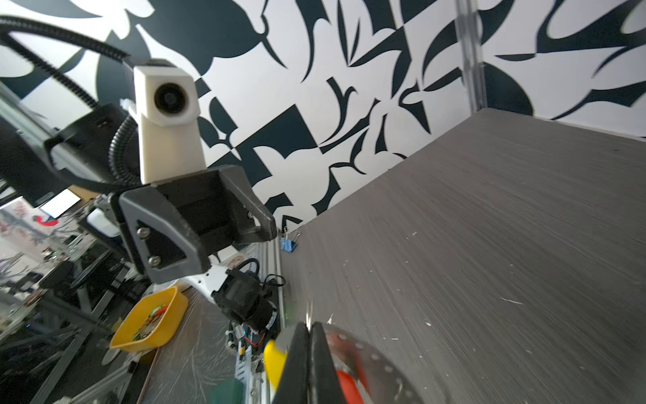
Input: Let me check the distance from the blue binder clip at <288, 245> to the spot at <341, 67>. Give it in cm.
Output: 48.2 centimetres
Input: camera to the blue binder clip at <288, 245> distance pls
Give it in cm.
Output: 67.6 centimetres
Input: From this vantage point, how far off is the spot at <341, 67> (cm)?
Output: 59.8 centimetres
Input: what is distance of the spot at <359, 240> to the camera
Give it in cm.
Output: 55.3 centimetres
Input: Estimate how far the spot at <308, 379> lies from the spot at <435, 120> in the physical scene. Give it in cm.
Output: 81.3 centimetres
Input: Camera-to-spot at <374, 93> range (cm)?
Output: 64.1 centimetres
